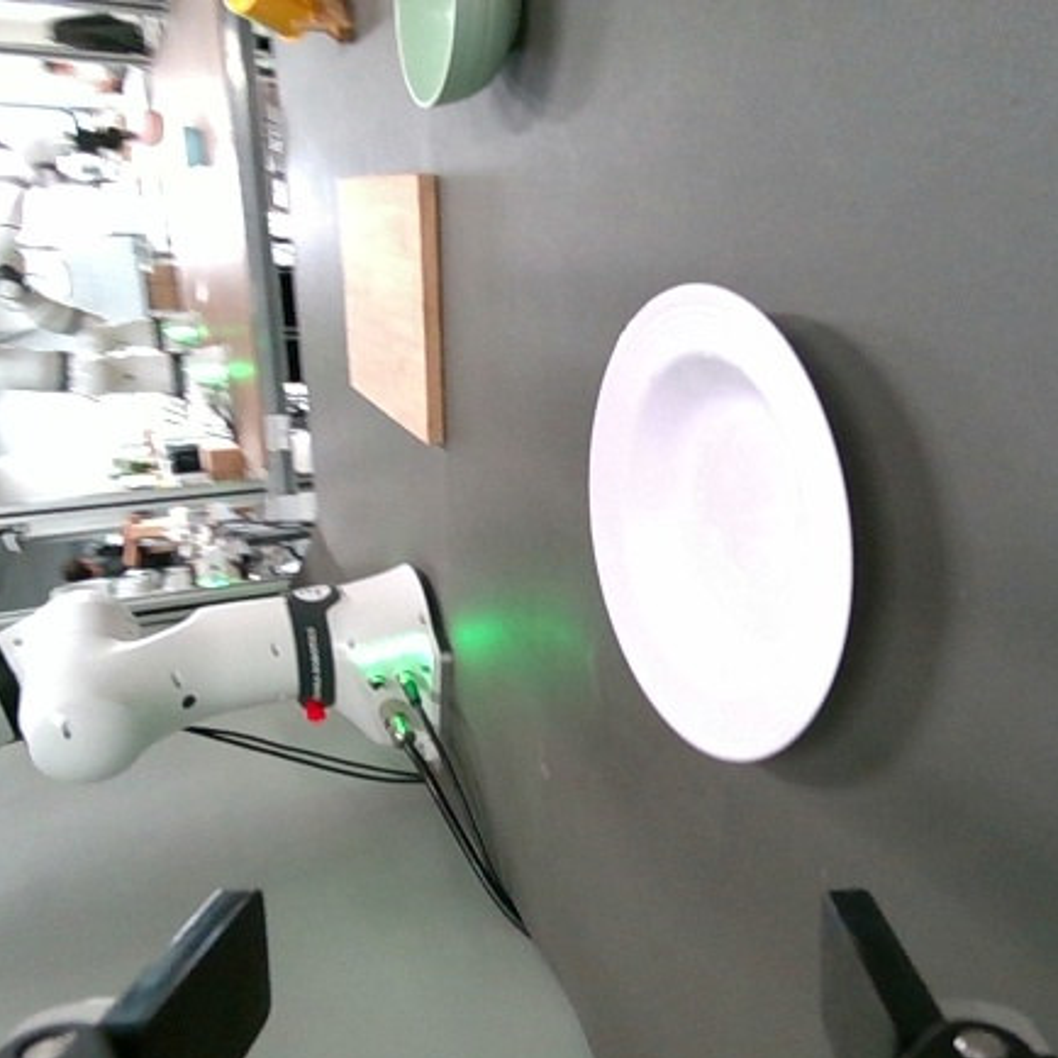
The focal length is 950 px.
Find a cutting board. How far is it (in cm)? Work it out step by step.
Pixel: (388, 213)
Endpoints: (387, 177), (395, 421)
Size in the image = sqrt((395 - 387)**2 + (421 - 177)**2) = 244 px
Physical size ~ 23.3 cm
Depth = focal length * physical size / size in the image = 950 * 23.3 / 244 = 90.7 cm
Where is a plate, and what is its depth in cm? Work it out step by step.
Pixel: (717, 486)
Endpoints: (697, 287), (744, 762)
Size in the image = sqrt((744 - 697)**2 + (762 - 287)**2) = 477 px
Physical size ~ 21.2 cm
Depth = focal length * physical size / size in the image = 950 * 21.2 / 477 = 42.2 cm
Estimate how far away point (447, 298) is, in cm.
82.1
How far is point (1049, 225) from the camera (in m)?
0.29
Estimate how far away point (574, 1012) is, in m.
0.78
